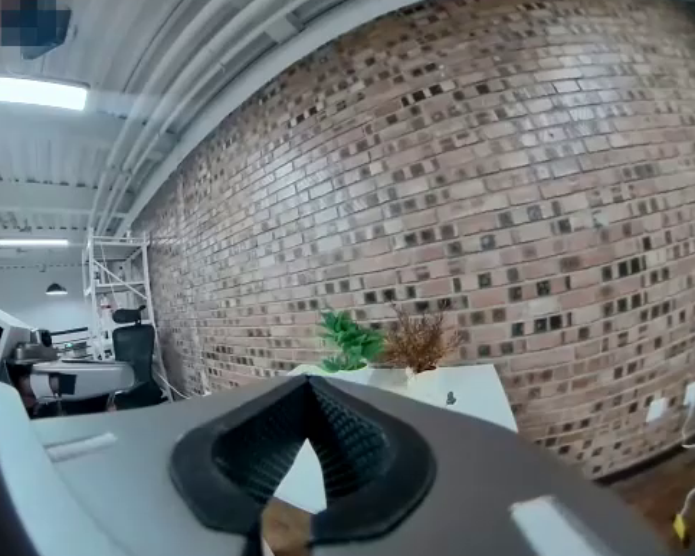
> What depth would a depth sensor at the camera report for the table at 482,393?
Around 53 centimetres.
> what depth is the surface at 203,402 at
Roughly 6 centimetres from the viewpoint.
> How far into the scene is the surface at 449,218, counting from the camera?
71 centimetres from the camera.
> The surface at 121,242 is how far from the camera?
Close to 154 centimetres.
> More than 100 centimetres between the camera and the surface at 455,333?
no
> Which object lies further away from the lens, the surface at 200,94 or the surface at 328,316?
Probably the surface at 200,94.
